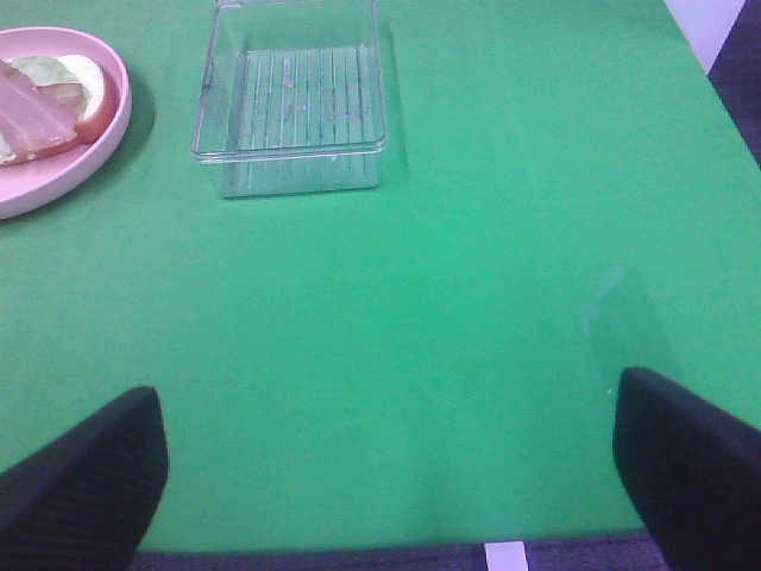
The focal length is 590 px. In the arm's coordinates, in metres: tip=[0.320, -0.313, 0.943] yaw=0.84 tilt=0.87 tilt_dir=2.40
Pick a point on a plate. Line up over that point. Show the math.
Plate: pixel (36, 183)
Going straight down, the gripper lands at: (363, 528)
Error right in the image ≈ -0.241 m
Error up in the image ≈ 0.236 m
Image right, in the arm's axes = (cos(yaw), sin(yaw)) = (cos(0.84), sin(0.84)) = (0.667, 0.745)
Image up, in the arm's axes = (-sin(yaw), cos(yaw)) = (-0.745, 0.667)
Move = error right * image right + error up * image up = -0.241 * (0.667, 0.745) + 0.236 * (-0.745, 0.667) = (-0.337, -0.022) m
Goal = tip + move = (0.320, -0.313) + (-0.337, -0.022) = (-0.017, -0.335) m
Length of the move = sqrt((-0.337)^2 + (-0.022)^2) = 0.338 m
Lined up to begin with (within 0.02 m)? 0.338 >= 0.02, so no
